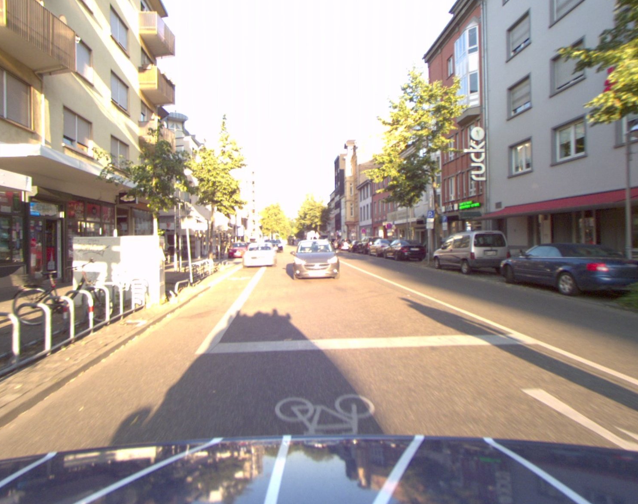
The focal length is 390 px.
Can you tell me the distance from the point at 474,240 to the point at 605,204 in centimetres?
424

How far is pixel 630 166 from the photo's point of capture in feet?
46.8

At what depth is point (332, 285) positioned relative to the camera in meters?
13.7

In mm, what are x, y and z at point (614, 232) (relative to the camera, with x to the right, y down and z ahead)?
(10524, -735, 14975)

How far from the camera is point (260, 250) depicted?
2282cm

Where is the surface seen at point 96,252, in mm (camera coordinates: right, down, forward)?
(-5196, 7, 8704)

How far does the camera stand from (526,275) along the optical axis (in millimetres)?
12269

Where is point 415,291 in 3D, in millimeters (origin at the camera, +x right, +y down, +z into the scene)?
(2792, 1167, 11914)

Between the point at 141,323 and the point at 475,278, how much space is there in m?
12.7

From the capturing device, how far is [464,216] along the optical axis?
24.1m

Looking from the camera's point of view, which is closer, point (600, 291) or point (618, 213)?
point (600, 291)

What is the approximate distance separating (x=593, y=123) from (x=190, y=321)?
8.64 m

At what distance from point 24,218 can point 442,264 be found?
1645 centimetres

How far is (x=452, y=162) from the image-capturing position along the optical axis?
28.3 meters

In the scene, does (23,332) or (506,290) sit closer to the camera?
(23,332)

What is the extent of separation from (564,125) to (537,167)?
2.38 metres

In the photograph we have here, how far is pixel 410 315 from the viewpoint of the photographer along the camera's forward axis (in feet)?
27.5

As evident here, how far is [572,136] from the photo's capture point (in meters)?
17.3

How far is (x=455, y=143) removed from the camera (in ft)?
92.3

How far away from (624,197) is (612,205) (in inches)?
54.6

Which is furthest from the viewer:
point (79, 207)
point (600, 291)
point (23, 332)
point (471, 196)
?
point (471, 196)

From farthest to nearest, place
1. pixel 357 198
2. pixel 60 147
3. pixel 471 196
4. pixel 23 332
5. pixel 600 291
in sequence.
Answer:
pixel 357 198 > pixel 471 196 > pixel 60 147 > pixel 600 291 > pixel 23 332

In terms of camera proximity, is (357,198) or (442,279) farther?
(357,198)
